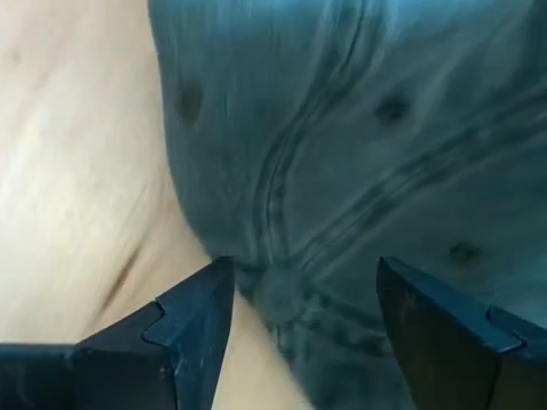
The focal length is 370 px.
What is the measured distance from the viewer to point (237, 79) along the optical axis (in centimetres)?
9.8

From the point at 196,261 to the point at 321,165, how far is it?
0.056 metres

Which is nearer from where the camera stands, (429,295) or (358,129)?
(429,295)

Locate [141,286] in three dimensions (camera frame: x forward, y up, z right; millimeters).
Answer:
(122, -27, -44)

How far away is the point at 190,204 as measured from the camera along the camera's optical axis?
0.395 feet

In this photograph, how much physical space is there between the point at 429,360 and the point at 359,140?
60 millimetres

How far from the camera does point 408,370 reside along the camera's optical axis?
81 mm

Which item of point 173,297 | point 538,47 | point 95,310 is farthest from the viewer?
point 95,310

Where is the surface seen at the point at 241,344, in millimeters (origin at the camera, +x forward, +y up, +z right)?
(127, -49, -11)

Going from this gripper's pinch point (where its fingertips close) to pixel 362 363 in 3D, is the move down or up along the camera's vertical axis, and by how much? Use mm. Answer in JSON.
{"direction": "down", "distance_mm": 33}

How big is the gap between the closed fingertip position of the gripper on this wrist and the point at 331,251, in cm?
1.5

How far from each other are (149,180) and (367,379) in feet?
0.332

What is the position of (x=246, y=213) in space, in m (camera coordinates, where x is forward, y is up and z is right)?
(0.115, -0.003, -0.008)

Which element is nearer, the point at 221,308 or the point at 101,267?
the point at 221,308

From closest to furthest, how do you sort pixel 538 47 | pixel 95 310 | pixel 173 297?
pixel 173 297 → pixel 538 47 → pixel 95 310

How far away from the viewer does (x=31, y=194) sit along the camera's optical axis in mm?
117

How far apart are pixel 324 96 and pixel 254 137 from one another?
0.022 m

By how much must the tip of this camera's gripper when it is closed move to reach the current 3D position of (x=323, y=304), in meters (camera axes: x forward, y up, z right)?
(0.012, -0.013, 0.010)

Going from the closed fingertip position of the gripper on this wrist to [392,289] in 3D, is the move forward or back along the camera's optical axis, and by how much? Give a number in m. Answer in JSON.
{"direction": "back", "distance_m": 0.021}

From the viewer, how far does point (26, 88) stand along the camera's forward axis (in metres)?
0.122

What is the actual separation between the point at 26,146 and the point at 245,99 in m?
0.077

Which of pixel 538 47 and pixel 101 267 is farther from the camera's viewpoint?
pixel 101 267

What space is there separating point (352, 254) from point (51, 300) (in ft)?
0.316

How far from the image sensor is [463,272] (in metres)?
0.116

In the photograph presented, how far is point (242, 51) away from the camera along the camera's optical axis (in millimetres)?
94

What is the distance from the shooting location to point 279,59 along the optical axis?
0.094 metres

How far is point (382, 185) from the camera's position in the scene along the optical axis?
0.111 m
